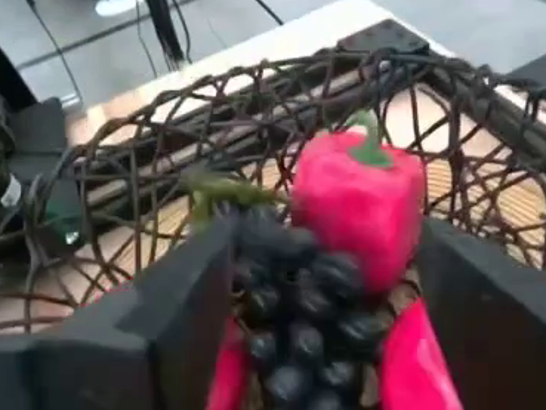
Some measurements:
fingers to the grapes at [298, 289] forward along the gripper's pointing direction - 4 in
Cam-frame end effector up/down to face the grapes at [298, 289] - down
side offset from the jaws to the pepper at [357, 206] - 1 in right
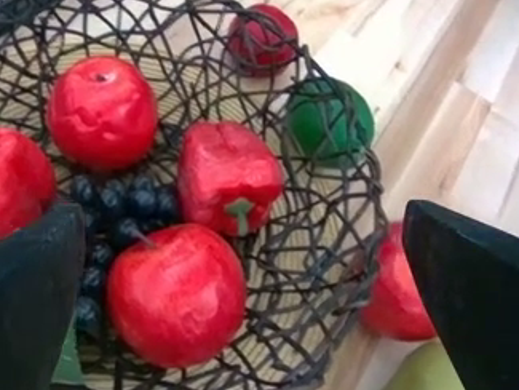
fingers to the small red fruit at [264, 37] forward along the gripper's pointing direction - 11 in
